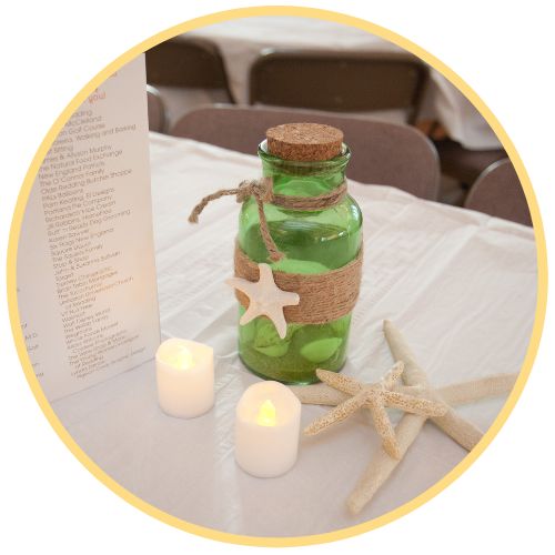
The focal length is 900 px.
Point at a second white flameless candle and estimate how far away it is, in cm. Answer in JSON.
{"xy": [268, 430], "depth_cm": 48.4}
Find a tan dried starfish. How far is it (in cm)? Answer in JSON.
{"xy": [413, 420], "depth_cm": 52.7}
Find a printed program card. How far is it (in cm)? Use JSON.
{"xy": [91, 243], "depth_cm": 51.7}
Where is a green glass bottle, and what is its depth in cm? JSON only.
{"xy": [301, 256], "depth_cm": 53.3}
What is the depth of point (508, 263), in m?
0.70
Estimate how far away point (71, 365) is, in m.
0.54
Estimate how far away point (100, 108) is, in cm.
49.2
